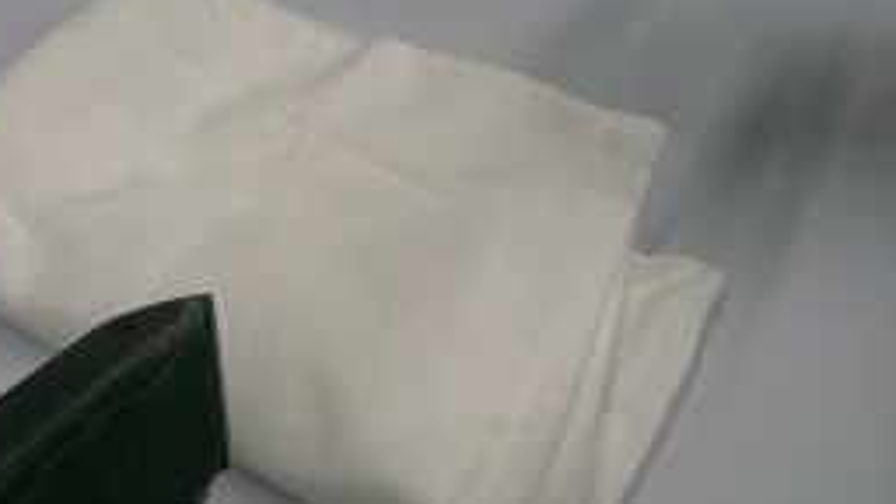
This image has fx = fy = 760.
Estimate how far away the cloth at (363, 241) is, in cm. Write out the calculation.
Physical span: about 21.1 cm
Endpoints: (42, 37), (659, 430)
Span in the image = sqrt((659 - 42)^2 + (430 - 37)^2) = 732 px
Depth = focal length * physical span / span in the image = 760 * 21.1 / 732 = 21.9 cm
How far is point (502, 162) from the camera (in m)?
0.23
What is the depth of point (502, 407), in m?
0.19
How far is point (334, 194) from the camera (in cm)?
22.0
